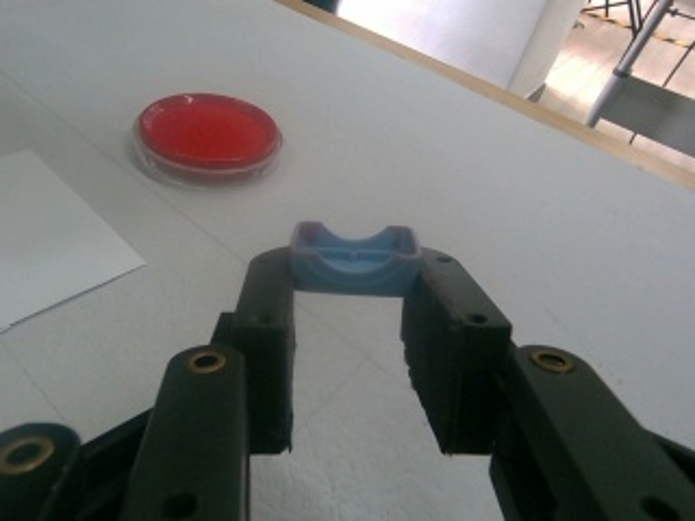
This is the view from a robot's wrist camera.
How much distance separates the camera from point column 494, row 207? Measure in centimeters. 28.3 centimeters
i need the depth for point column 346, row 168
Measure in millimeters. 280 millimeters
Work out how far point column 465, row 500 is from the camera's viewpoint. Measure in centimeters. 15.2 centimeters
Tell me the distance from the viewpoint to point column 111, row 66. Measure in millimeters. 310 millimeters
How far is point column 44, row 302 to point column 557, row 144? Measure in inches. 13.7 inches
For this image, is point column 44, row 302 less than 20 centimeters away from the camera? yep
